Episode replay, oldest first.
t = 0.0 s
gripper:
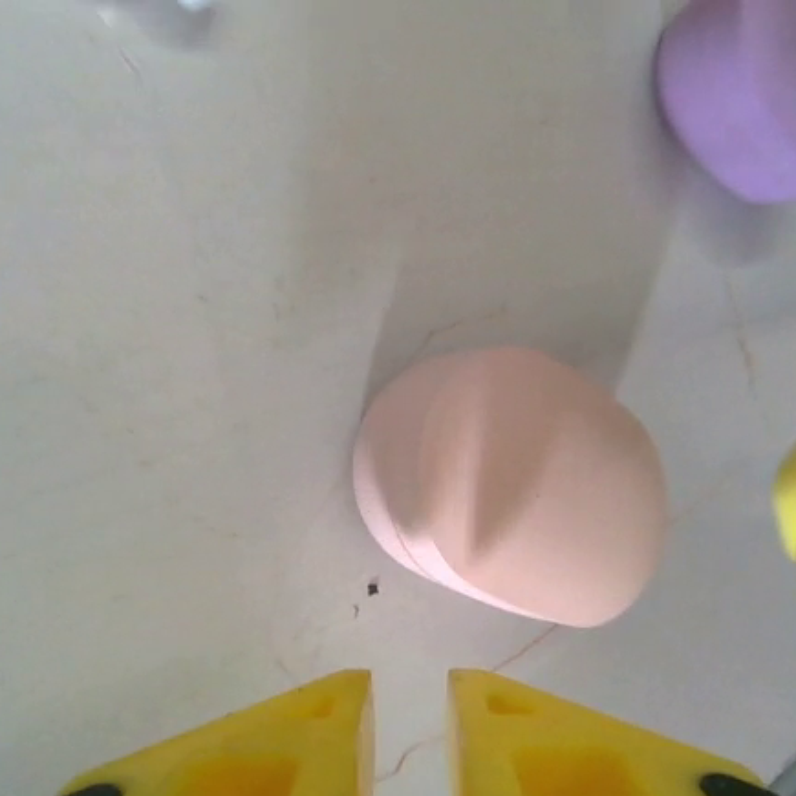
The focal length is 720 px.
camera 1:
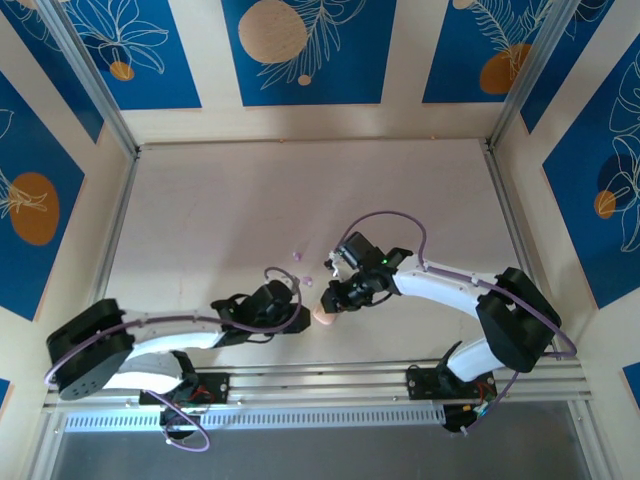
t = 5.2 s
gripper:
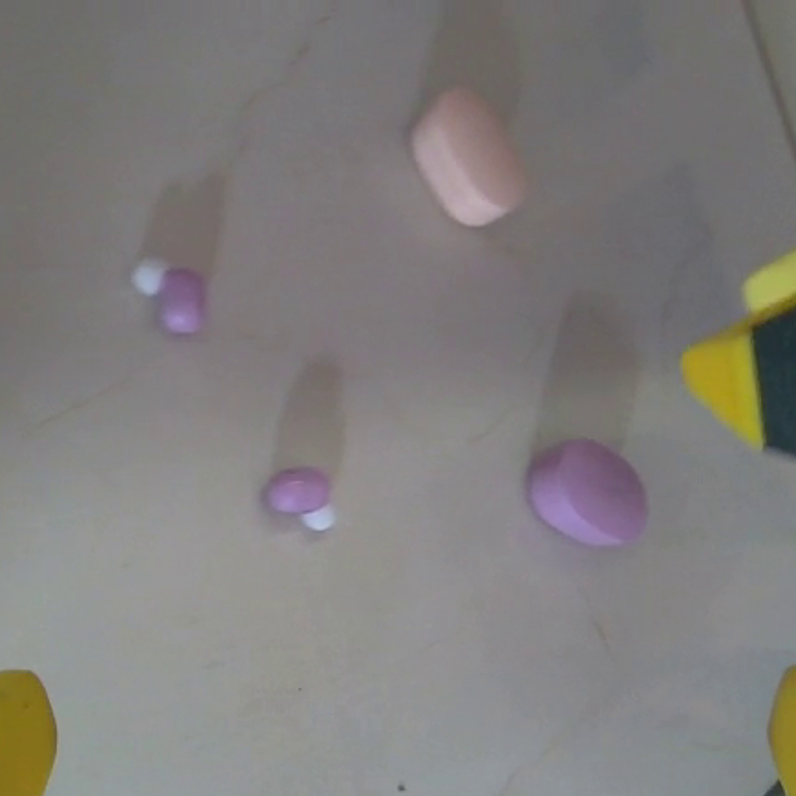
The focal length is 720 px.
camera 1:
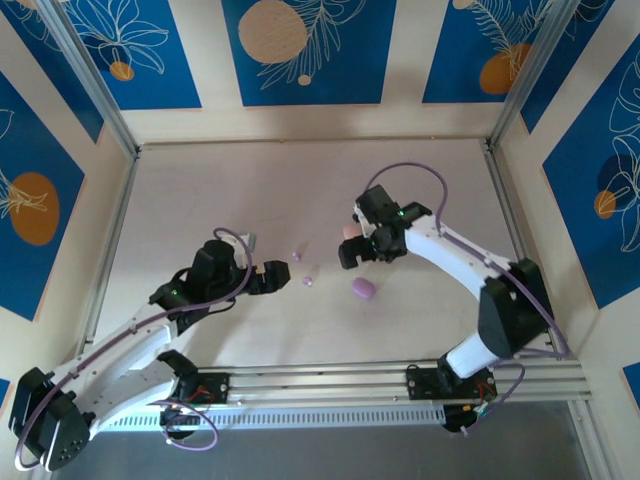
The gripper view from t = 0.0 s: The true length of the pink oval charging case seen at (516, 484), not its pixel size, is 5.9 cm.
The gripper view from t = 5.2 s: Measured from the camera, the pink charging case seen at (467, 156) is 31.4 cm away.
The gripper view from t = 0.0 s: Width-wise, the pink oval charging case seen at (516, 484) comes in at 4.1 cm.
